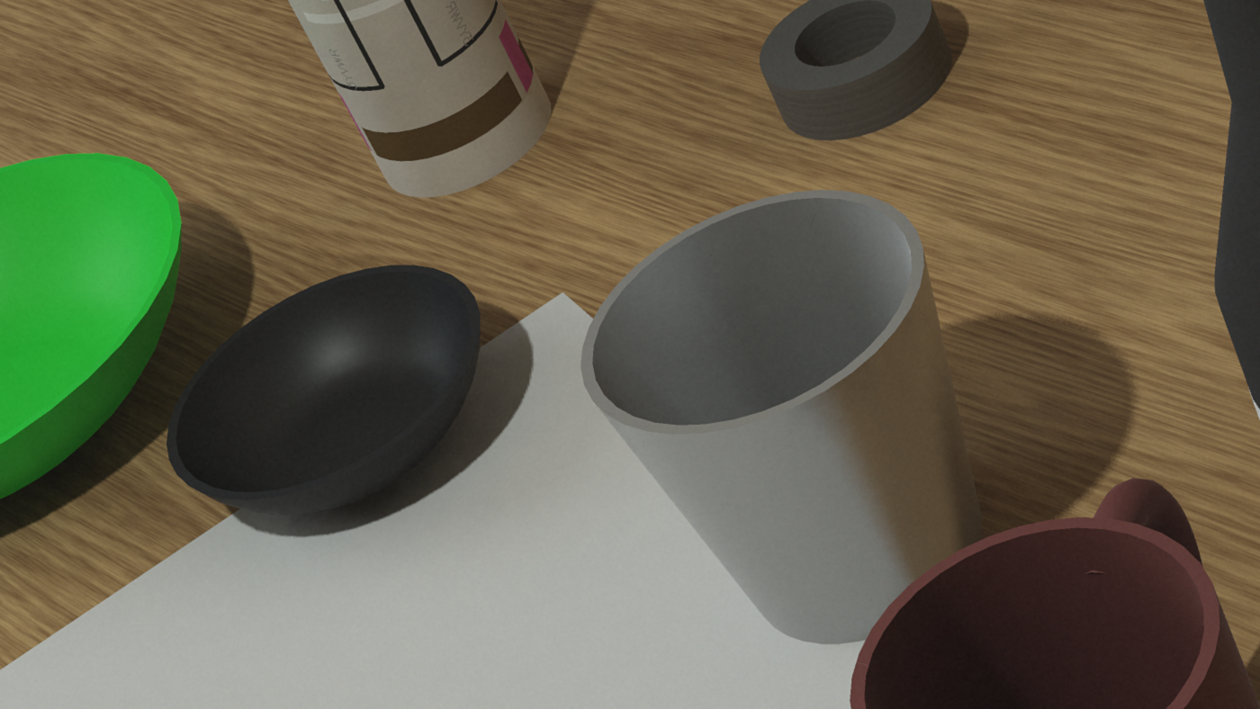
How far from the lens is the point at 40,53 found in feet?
3.872

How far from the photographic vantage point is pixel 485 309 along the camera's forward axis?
929 millimetres

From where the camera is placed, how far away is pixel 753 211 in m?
0.762

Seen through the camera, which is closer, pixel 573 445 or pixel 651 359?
pixel 651 359

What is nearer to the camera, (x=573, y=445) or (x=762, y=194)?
(x=573, y=445)

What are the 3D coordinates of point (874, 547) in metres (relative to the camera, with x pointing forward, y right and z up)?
(0.732, 0.057, -0.045)

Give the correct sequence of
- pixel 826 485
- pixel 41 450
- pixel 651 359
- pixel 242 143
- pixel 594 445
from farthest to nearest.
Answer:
1. pixel 242 143
2. pixel 41 450
3. pixel 594 445
4. pixel 651 359
5. pixel 826 485

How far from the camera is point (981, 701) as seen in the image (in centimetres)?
65.0

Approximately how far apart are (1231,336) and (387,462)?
325mm

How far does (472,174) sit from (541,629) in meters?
0.220

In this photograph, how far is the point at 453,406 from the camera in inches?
33.80

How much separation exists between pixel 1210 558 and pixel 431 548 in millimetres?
224

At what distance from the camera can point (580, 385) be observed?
2.888 feet

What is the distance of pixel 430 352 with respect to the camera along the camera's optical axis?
906mm

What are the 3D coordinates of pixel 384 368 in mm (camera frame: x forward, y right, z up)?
(915, -72, -4)

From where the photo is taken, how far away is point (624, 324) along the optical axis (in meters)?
0.757

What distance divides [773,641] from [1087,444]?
0.093 m
